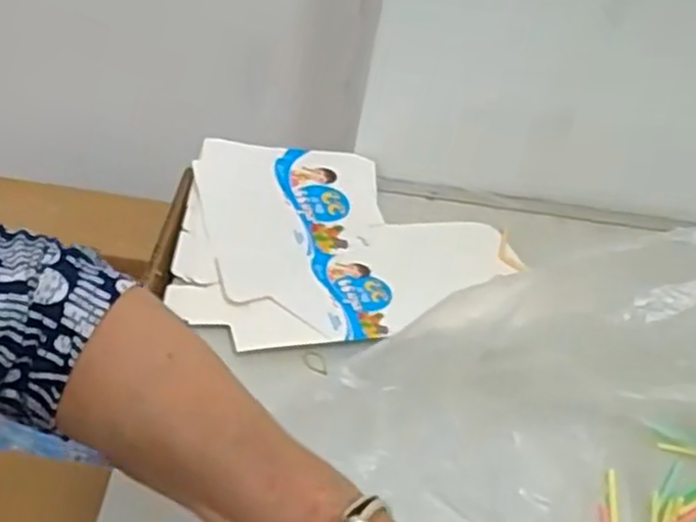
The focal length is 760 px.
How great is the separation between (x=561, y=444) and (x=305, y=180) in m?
0.327

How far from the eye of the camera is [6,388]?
0.313 m

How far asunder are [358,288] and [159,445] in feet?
1.094

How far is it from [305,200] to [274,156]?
0.220ft

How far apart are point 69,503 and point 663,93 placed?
660mm

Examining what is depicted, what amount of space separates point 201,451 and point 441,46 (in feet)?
2.096

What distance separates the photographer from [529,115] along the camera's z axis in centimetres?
83.5

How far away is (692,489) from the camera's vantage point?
0.502 m

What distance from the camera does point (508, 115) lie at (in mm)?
841

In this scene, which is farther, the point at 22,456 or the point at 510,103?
the point at 510,103

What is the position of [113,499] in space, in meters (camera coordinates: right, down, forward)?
(-0.137, 0.139, 0.438)

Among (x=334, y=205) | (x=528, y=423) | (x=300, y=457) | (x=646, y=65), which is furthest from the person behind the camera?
(x=646, y=65)

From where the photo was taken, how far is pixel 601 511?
0.480 metres

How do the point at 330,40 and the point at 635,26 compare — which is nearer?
the point at 635,26

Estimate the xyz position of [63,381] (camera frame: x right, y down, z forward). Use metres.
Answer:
(-0.113, 0.048, 0.296)

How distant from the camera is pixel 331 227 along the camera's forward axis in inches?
26.00

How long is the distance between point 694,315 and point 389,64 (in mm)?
494

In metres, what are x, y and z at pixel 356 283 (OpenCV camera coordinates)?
(0.006, 0.018, 0.601)

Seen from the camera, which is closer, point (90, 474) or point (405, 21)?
point (90, 474)

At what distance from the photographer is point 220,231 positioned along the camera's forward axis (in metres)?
0.628

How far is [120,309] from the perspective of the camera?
300 mm

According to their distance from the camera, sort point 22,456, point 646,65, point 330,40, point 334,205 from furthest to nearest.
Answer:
point 330,40 → point 646,65 → point 334,205 → point 22,456

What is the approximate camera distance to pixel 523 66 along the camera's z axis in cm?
79.5
